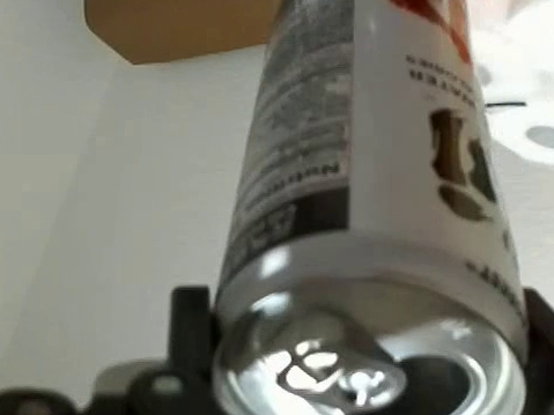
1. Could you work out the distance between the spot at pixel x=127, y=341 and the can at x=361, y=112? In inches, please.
41.3 inches
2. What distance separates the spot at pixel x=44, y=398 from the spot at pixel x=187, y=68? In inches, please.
48.1 inches
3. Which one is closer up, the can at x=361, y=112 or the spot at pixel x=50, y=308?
The can at x=361, y=112
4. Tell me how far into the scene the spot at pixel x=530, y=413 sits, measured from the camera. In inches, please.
5.9 inches
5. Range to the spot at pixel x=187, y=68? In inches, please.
51.4 inches
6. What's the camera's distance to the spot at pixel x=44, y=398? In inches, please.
4.5 inches
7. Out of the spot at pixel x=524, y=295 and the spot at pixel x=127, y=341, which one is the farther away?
The spot at pixel x=127, y=341
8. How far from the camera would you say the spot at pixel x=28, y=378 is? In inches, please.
50.5 inches
